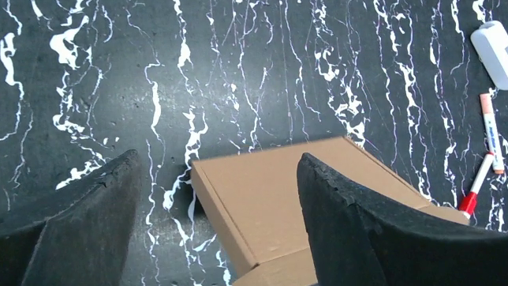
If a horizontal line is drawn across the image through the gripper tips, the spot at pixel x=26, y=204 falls below it.
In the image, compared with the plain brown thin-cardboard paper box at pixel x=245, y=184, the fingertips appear higher.
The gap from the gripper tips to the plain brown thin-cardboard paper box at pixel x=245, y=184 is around 19.4 cm.
